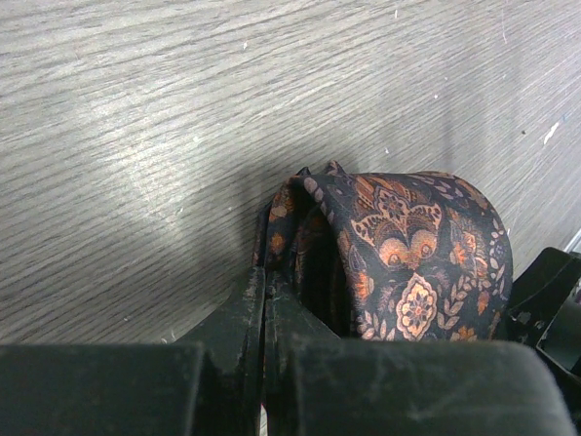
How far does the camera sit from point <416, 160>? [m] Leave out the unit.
0.211

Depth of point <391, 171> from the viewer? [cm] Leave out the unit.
19.8

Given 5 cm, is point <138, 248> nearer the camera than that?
No

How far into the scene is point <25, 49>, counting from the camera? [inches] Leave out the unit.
3.5

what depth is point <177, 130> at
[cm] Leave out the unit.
11.8

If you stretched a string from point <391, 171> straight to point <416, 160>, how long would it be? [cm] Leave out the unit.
2.2

